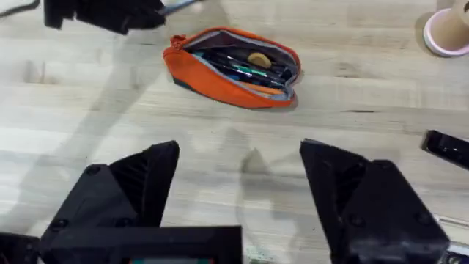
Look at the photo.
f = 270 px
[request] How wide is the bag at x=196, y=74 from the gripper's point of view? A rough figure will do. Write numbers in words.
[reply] one hundred eleven millimetres
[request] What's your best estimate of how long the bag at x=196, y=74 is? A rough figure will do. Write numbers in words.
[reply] two hundred eight millimetres
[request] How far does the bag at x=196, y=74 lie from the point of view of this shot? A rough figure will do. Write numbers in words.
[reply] four hundred thirty-one millimetres
